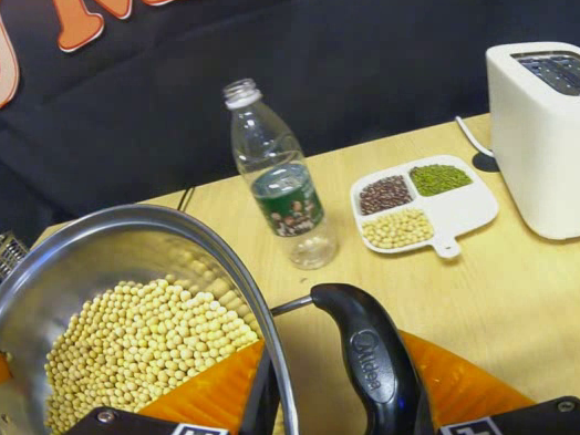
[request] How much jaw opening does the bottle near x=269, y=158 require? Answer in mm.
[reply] 55 mm
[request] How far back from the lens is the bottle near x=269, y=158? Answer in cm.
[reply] 28.7 cm
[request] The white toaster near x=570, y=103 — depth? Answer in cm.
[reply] 20.6 cm
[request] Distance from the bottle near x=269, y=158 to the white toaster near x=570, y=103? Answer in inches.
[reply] 9.4 in
